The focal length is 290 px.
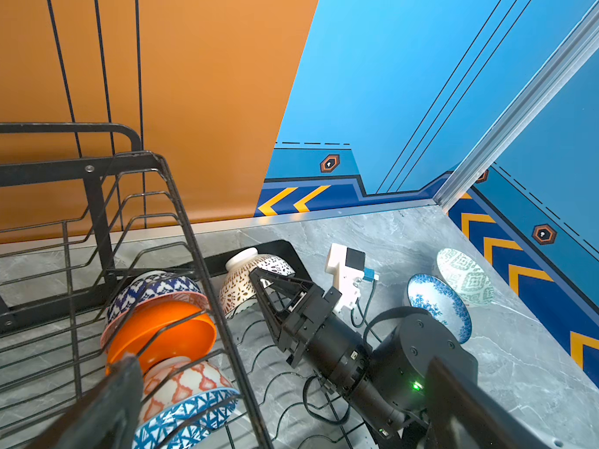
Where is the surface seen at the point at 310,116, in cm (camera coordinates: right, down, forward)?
(1.7, -16.9, 47.5)

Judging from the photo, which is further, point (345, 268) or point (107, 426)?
point (345, 268)

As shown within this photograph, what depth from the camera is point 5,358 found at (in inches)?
12.61

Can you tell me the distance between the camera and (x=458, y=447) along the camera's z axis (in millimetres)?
87

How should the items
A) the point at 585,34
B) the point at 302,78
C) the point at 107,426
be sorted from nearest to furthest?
the point at 107,426
the point at 302,78
the point at 585,34

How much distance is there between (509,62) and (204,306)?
2.297 feet

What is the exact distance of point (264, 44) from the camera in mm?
358

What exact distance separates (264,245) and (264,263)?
7.9 cm

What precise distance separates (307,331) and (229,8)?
1.102 ft

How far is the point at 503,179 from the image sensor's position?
2.495ft

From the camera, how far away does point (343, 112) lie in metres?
0.50

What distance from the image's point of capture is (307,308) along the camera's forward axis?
0.30 meters

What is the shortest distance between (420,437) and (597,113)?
706 mm

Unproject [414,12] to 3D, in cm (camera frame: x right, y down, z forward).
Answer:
(16.6, -28.9, 41.6)

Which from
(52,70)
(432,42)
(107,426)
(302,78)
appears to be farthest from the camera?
(432,42)

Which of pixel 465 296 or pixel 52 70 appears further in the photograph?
pixel 465 296

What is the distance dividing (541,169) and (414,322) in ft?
2.17

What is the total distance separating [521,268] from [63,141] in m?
0.95

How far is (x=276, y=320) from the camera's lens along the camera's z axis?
0.32 meters

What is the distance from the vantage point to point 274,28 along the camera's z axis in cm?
34.9

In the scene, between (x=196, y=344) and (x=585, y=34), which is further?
(x=585, y=34)

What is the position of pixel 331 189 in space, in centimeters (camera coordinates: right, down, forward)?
(6.9, -7.5, 65.1)

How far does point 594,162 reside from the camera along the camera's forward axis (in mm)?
619
